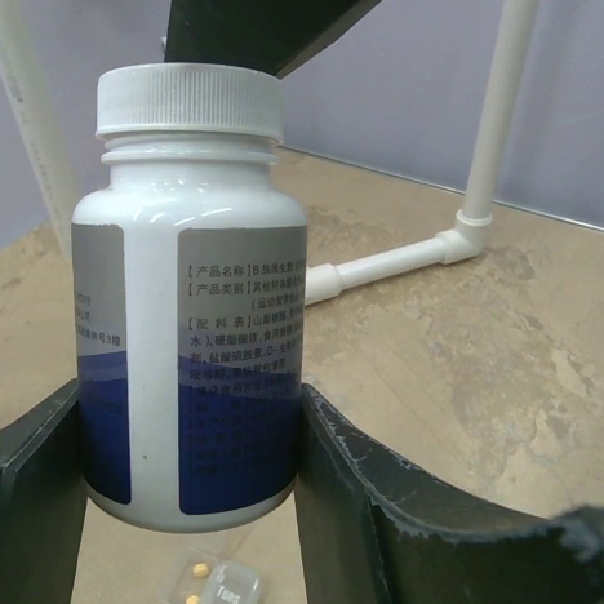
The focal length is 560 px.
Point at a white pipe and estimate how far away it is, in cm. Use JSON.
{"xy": [48, 137], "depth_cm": 37.6}
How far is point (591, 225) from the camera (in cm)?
60.5
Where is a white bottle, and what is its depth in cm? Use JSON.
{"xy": [189, 234], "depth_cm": 9.8}
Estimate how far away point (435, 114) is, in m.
0.698
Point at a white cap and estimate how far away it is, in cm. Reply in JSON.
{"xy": [163, 96], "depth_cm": 9.8}
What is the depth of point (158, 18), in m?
0.778
